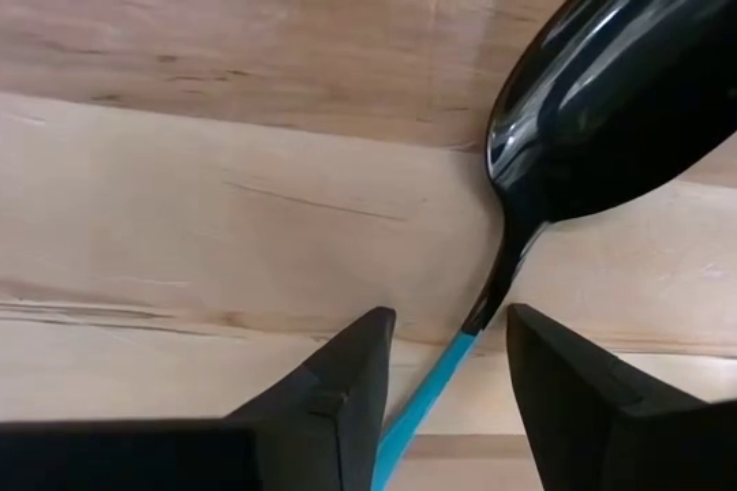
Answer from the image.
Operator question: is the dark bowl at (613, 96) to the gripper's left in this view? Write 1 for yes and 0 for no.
0
